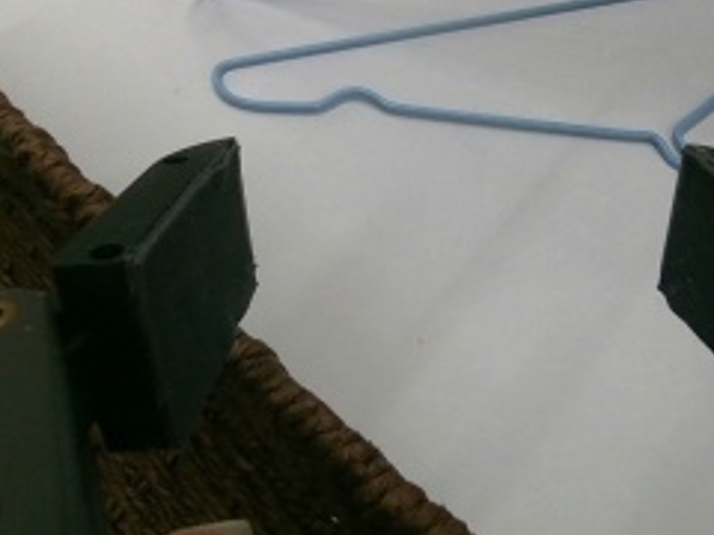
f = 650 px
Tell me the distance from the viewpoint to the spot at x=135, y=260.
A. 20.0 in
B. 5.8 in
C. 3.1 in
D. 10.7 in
C
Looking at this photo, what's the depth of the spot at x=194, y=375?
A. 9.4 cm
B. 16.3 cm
A
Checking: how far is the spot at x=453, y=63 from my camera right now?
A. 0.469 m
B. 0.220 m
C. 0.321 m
C
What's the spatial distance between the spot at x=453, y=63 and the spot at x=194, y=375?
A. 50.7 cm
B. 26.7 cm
B
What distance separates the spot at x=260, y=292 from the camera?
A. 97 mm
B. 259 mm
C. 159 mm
B
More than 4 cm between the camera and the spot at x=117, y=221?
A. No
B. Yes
B
